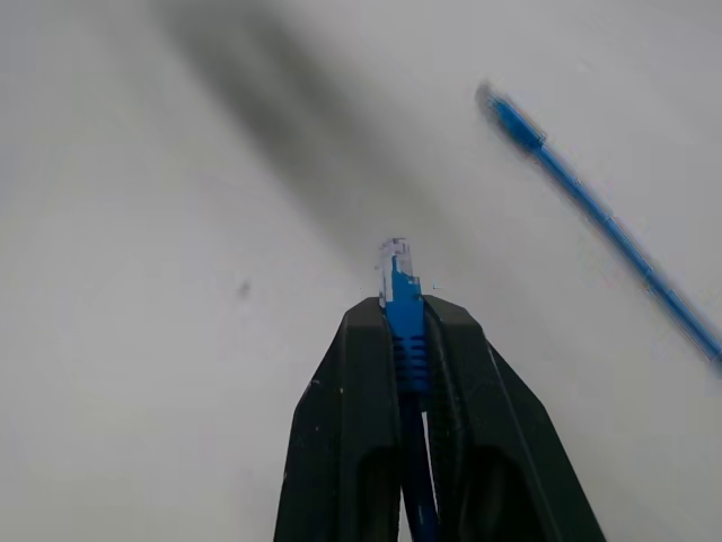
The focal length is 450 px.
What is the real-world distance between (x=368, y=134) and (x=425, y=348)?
148 millimetres

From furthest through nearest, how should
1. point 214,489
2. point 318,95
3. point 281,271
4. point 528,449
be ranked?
point 318,95 > point 281,271 > point 214,489 > point 528,449

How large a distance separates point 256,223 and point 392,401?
13.7 cm

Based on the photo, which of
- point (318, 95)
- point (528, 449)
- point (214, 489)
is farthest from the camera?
point (318, 95)

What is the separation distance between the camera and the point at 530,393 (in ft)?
0.225

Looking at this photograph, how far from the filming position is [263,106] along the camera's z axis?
0.219 m

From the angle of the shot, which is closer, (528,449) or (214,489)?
(528,449)

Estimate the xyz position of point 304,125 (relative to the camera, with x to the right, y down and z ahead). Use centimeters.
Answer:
(-2.5, -6.9, 21.3)

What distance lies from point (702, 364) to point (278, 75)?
0.225 metres

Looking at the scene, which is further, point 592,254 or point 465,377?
point 592,254

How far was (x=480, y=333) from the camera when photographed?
0.251ft

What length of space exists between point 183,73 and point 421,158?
0.434 ft

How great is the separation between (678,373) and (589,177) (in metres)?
0.087

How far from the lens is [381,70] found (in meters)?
0.229

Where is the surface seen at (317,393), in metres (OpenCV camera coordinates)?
(-0.006, 0.019, 0.069)

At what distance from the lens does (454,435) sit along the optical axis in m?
0.064

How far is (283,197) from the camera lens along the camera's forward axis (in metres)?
0.194

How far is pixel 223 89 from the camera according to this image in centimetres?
22.4

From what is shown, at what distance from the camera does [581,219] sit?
187 mm

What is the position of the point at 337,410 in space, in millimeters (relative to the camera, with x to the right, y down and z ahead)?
(-3, 21, 65)

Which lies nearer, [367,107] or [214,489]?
[214,489]

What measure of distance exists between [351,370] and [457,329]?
21 millimetres

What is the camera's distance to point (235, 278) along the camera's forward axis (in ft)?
0.573
